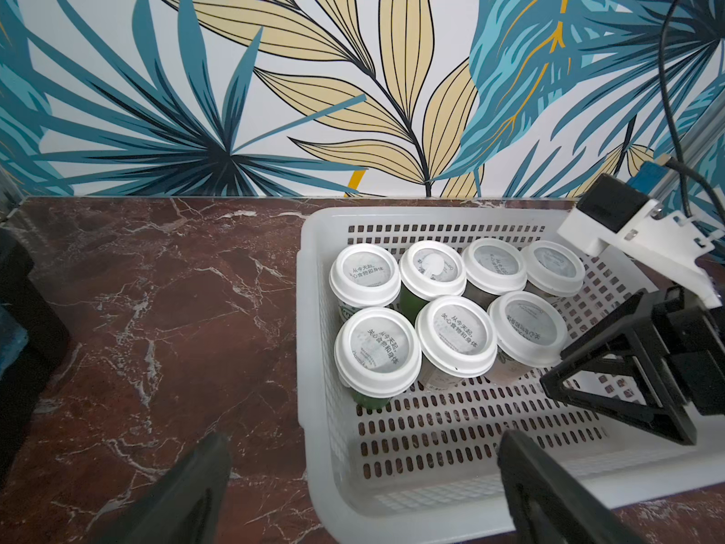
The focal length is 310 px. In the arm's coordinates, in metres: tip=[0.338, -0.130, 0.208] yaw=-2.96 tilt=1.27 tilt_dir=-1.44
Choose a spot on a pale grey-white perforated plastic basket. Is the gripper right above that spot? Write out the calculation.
Pale grey-white perforated plastic basket: at (401, 465)
Going straight down, the gripper lands at: (333, 507)
Offset right in the picture ≈ 0.067 m
Offset up in the picture ≈ 0.047 m
Picture right, in the arm's axes = (cos(yaw), sin(yaw)) = (cos(-2.96), sin(-2.96)) = (-0.984, -0.181)
Picture up, in the arm's axes = (-sin(yaw), cos(yaw)) = (0.181, -0.984)
Move = offset right · picture right + offset up · picture up = 0.067 · (-0.984, -0.181) + 0.047 · (0.181, -0.984) = (-0.057, -0.058) m
Target = tip + move = (0.338, -0.130) + (-0.057, -0.058) = (0.281, -0.188) m
Length of the move = √((-0.057)² + (-0.058)²) = 0.081 m
Lined up (within 0.02 m)? 0.081 ≥ 0.02, so no
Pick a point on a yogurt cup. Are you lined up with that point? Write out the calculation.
Yogurt cup: at (452, 325)
Going straight down, the gripper lands at: (333, 507)
Offset right in the picture ≈ 0.101 m
Offset up in the picture ≈ 0.134 m
Picture right, in the arm's axes = (cos(yaw), sin(yaw)) = (cos(-2.96), sin(-2.96)) = (-0.984, -0.181)
Picture up, in the arm's axes = (-sin(yaw), cos(yaw)) = (0.181, -0.984)
Move = offset right · picture right + offset up · picture up = 0.101 · (-0.984, -0.181) + 0.134 · (0.181, -0.984) = (-0.075, -0.150) m
Target = tip + move = (0.338, -0.130) + (-0.075, -0.150) = (0.263, -0.280) m
Length of the move = √((-0.075)² + (-0.150)²) = 0.168 m
Lined up (within 0.02 m)? 0.168 ≥ 0.02, so no
